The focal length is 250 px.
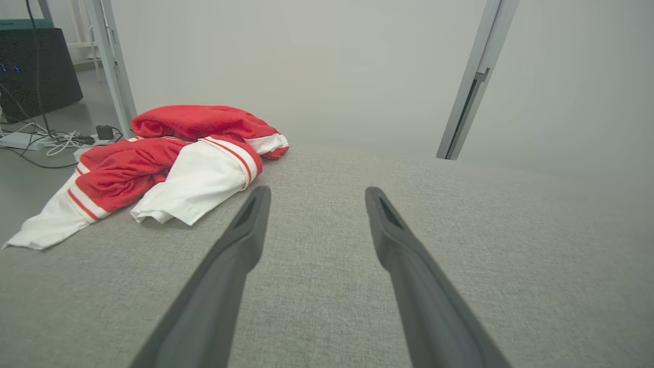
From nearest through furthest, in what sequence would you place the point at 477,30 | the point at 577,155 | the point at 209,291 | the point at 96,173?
the point at 209,291 → the point at 96,173 → the point at 477,30 → the point at 577,155

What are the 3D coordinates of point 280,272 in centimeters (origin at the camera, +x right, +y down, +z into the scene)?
(-3.9, 8.2, 21.3)

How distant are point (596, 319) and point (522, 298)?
0.059 meters

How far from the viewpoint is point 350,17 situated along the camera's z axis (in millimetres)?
612

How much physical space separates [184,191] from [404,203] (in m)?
0.247

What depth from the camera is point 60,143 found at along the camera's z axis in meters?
1.074

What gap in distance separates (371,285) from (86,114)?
5.951 feet

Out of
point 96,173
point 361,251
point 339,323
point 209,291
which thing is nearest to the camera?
point 209,291

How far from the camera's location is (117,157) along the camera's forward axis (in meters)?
0.281

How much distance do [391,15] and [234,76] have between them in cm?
45.2

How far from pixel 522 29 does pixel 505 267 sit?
2.084 ft

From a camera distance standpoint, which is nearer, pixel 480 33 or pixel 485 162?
pixel 480 33

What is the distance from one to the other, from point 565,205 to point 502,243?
0.171 metres

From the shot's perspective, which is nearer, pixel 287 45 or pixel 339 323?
pixel 339 323

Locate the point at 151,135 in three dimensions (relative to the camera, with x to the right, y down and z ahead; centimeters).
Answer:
(-25.2, -5.9, 35.5)

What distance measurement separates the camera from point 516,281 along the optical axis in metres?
0.217

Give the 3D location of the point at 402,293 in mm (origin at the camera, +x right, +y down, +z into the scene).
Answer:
(21, 32, 68)

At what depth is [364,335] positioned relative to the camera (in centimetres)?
17.5

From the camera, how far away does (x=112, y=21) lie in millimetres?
679

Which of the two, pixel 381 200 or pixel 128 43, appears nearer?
pixel 381 200

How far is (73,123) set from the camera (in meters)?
1.234

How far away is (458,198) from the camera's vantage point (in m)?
0.325

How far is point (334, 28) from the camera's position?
24.73 inches
